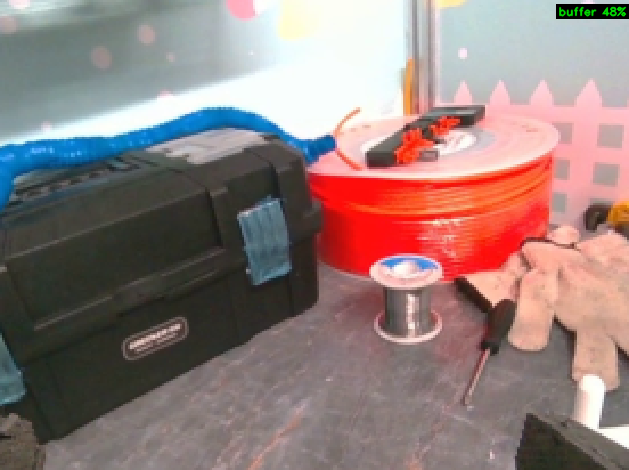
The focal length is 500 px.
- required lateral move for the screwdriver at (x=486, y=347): Right.
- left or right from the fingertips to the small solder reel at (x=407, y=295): Right.
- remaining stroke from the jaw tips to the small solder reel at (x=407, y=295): 341 mm.
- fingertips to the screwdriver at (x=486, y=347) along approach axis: 305 mm.
